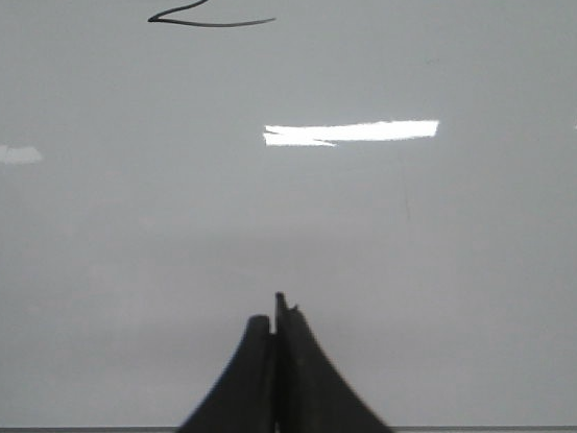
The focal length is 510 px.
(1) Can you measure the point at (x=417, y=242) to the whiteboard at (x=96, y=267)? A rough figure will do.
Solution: 0.22 m
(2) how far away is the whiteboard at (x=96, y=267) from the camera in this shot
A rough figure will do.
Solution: 0.36 m
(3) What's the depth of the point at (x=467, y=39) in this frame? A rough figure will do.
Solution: 0.34 m
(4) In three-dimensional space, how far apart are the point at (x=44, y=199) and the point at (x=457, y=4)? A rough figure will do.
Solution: 0.31 m
